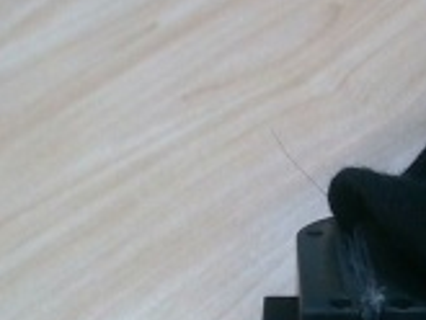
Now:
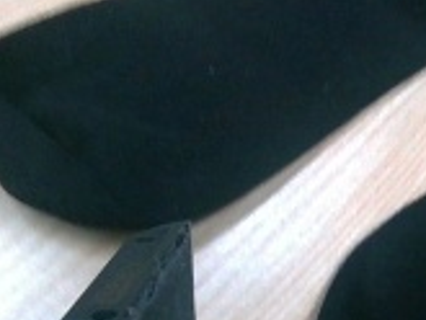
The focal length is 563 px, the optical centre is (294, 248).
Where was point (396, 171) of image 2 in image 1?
out of view
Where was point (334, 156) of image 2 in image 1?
out of view
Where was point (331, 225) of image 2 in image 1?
out of view
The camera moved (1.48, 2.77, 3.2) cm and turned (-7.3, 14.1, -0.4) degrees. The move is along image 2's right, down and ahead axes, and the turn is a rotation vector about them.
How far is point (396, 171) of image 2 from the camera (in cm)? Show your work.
Same point in image 1: out of view, so can't triangulate
Estimated depth ~ 16.9 cm
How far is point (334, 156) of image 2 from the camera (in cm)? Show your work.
Same point in image 1: out of view, so can't triangulate
Estimated depth ~ 16.7 cm
